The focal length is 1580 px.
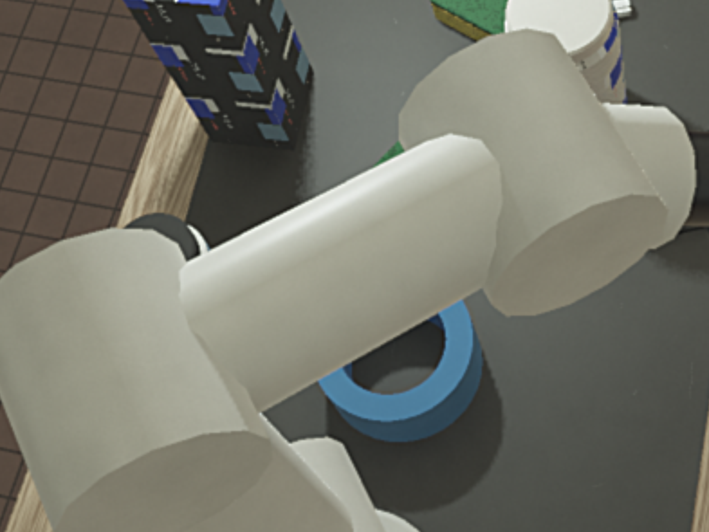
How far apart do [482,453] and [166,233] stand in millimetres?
264

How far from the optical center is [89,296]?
620mm

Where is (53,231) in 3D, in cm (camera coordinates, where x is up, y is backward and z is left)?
(4.1, -194.1, 36.3)

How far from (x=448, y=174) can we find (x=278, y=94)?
49.6cm

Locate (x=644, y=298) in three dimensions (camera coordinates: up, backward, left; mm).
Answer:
(-23, -1103, -205)

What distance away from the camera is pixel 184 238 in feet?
3.558

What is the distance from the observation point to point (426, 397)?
3.468ft

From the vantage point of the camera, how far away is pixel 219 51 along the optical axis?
1.086 metres

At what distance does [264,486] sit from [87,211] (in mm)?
1259

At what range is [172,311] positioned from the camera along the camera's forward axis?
62.9 centimetres

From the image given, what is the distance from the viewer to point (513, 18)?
1046mm

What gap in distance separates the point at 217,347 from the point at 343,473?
0.295 metres

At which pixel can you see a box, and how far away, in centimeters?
[220, 27], 105.5 centimeters

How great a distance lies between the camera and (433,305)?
2.237 feet

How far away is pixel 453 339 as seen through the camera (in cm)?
106.9
